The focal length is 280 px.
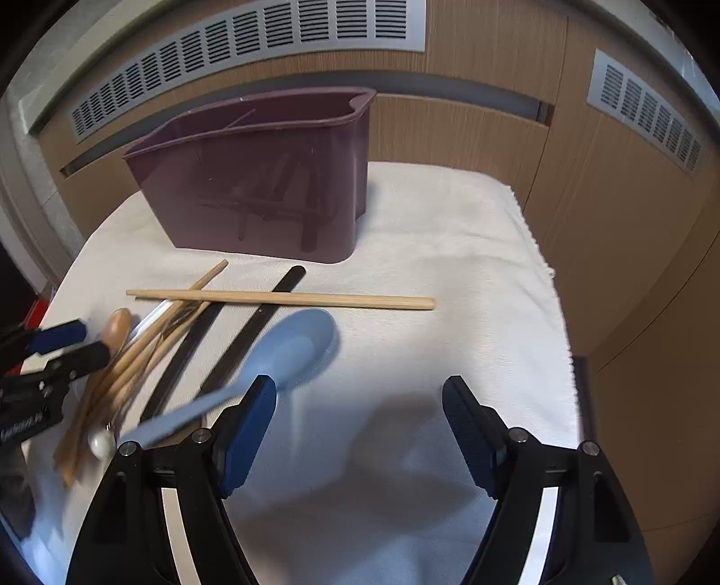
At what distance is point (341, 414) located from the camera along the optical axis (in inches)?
5.18

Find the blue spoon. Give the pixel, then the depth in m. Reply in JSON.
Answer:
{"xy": [288, 351], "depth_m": 0.141}

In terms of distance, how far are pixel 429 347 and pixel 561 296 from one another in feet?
1.435

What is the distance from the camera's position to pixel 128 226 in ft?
0.841

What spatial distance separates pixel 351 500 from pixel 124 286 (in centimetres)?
25.6

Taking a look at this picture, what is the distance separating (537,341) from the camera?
14.5 cm

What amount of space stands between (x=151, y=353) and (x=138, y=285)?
3.36 inches

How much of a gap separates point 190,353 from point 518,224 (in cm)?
27.7

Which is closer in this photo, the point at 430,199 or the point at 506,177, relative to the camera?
the point at 430,199

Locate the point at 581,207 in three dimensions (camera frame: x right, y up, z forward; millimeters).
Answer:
(310, 136, 274)

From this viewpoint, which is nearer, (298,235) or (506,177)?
(298,235)

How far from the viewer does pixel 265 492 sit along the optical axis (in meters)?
0.107

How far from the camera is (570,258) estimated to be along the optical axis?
0.347 meters

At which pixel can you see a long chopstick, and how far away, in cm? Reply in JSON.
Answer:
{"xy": [279, 298], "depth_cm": 17.0}

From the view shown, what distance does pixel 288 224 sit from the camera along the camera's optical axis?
0.172 m

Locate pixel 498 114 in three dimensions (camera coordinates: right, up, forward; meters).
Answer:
(0.151, 0.205, 0.217)

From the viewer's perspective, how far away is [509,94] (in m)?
0.199

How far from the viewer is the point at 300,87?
0.229 m

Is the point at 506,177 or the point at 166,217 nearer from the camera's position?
the point at 166,217

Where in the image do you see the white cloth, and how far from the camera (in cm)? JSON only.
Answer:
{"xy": [450, 225], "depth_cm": 21.0}
